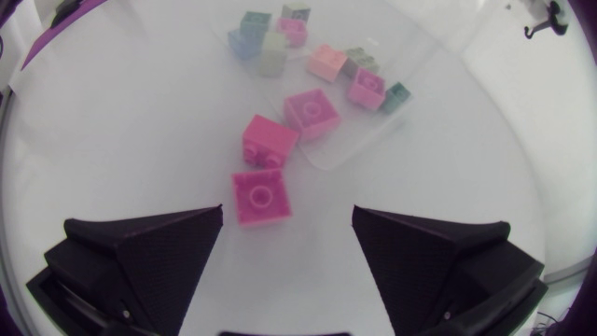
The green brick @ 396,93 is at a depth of 18 cm.
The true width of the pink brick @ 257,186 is 3 cm.
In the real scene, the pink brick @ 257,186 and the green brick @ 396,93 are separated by 16 cm, point to point.
